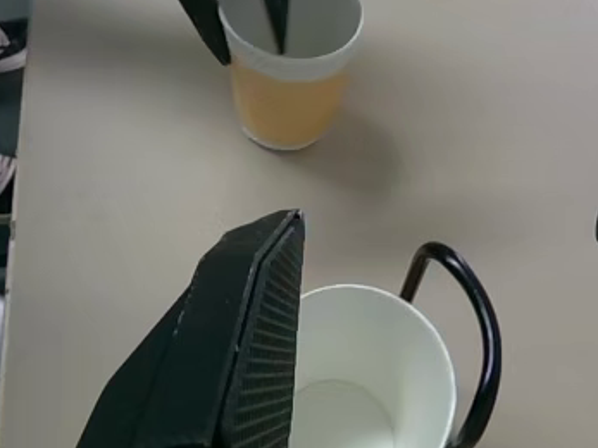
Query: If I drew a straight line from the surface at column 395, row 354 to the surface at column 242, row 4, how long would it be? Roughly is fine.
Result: 191 mm
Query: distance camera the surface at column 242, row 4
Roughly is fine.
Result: 346 mm
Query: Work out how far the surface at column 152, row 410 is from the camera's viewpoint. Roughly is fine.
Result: 67 mm
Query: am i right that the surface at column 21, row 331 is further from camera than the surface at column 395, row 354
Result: yes
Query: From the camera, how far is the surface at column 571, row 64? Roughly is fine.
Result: 442 mm
